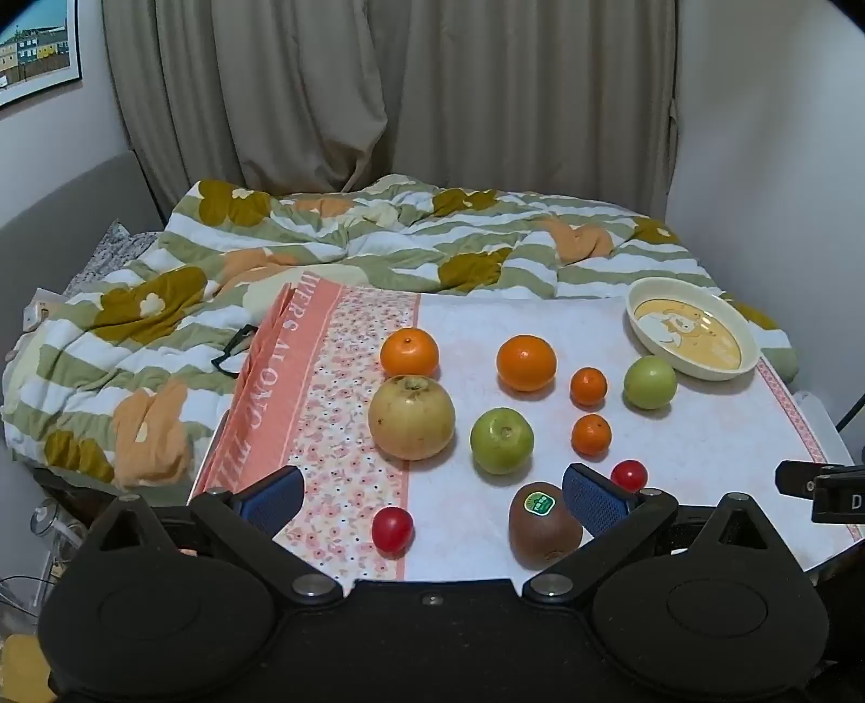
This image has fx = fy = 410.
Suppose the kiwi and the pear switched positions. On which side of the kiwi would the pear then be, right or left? right
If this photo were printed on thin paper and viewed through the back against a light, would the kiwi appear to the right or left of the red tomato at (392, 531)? left
